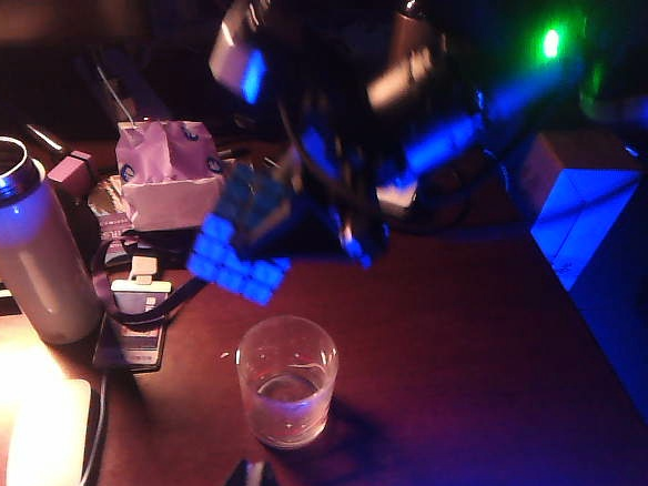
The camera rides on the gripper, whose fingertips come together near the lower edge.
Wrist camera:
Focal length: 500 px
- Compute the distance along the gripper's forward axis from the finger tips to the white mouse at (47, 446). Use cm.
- 22.6 centimeters forward.
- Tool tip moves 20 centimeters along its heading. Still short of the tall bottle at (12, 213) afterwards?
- Yep.
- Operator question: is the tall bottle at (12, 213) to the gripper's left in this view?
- Yep.
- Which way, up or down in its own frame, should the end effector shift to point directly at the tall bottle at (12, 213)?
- Down.
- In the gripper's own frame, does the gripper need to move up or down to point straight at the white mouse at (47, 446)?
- Down.
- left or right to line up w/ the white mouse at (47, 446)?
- Left.
